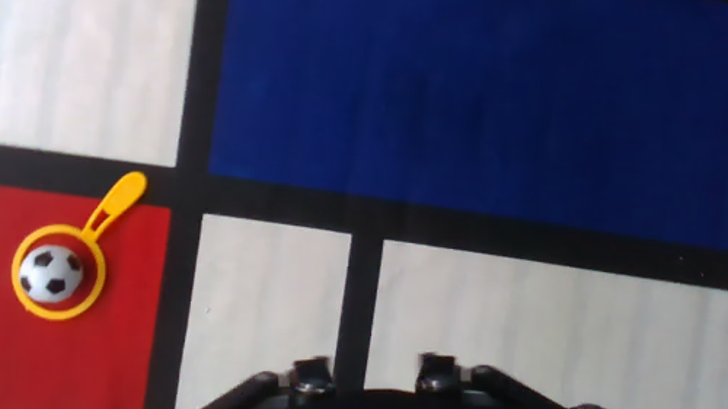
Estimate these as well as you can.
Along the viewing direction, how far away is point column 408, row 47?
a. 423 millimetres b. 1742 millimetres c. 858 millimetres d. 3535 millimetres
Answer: a
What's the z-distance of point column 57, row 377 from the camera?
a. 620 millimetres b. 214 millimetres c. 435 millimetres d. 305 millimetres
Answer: c
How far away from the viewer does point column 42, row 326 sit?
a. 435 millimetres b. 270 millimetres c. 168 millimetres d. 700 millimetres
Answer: a
